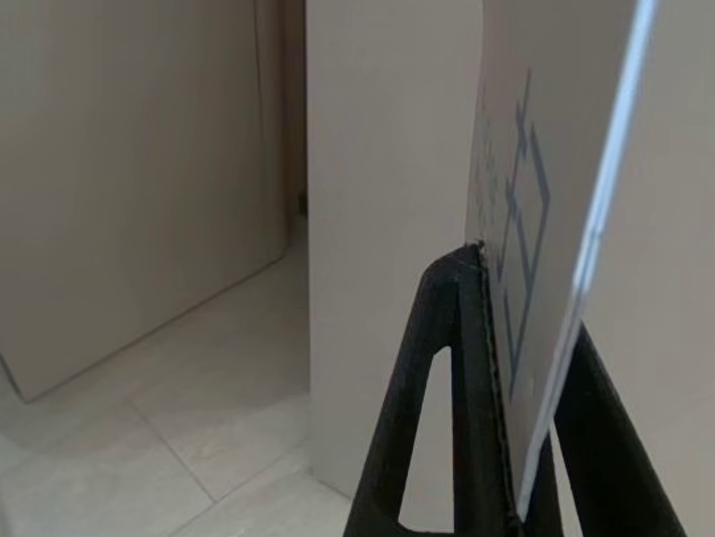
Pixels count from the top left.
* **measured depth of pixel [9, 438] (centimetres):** 107
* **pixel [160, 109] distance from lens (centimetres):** 103
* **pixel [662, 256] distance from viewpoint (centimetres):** 50
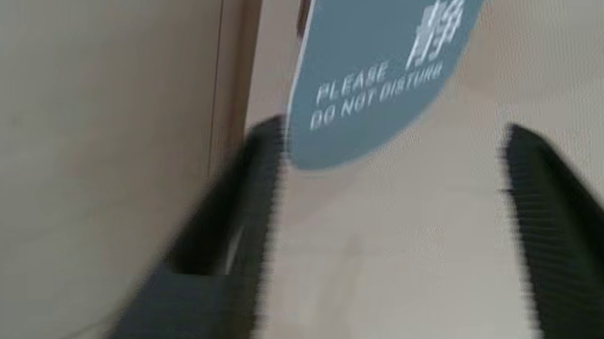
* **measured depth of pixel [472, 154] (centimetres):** 25
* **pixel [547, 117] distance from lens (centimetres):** 22
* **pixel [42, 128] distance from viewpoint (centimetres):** 67
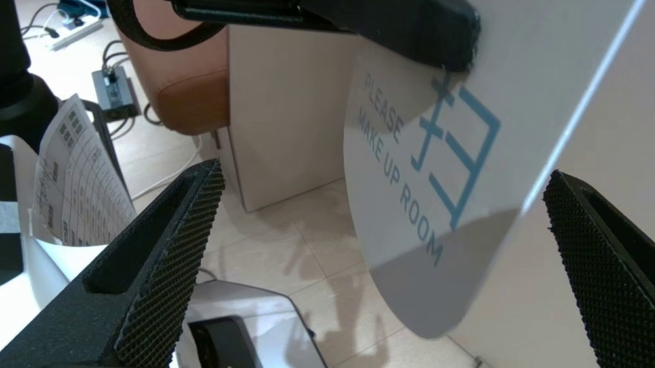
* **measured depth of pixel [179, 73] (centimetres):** 85
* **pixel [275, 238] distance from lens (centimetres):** 110
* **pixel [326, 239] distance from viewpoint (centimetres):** 110
